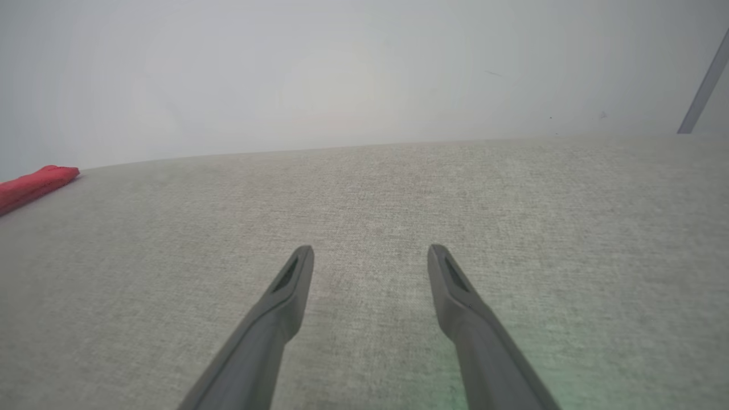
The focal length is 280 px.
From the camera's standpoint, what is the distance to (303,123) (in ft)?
1.39

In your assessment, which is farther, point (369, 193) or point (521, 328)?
point (369, 193)

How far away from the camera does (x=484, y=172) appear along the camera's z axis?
19.8 cm

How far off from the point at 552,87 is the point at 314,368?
1.283 ft

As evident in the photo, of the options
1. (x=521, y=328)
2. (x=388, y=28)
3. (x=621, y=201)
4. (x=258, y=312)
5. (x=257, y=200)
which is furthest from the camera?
(x=388, y=28)

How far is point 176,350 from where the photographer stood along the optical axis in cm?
13.4

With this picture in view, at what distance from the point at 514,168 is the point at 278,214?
0.17 m

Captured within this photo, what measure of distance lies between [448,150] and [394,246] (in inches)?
4.63

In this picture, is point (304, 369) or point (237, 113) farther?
point (237, 113)

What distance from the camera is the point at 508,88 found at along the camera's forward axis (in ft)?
1.12

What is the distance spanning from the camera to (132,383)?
0.12m

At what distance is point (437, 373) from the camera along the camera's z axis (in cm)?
10.4

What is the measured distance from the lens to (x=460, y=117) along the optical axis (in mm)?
373

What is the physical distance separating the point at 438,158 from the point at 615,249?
12.8cm

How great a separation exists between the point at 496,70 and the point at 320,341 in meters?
0.35

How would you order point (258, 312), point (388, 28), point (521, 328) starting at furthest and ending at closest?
1. point (388, 28)
2. point (521, 328)
3. point (258, 312)

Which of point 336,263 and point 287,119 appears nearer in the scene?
point 336,263

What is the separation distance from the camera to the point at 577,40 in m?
0.30

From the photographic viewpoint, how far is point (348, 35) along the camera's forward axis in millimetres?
337

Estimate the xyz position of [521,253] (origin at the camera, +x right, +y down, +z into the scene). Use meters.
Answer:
(0.078, 0.024, 0.137)

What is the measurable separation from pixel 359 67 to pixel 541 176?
0.870 feet

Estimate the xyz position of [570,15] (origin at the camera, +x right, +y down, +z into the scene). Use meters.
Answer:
(0.223, -0.202, 0.288)

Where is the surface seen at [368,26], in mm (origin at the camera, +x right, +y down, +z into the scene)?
(6, -210, 328)
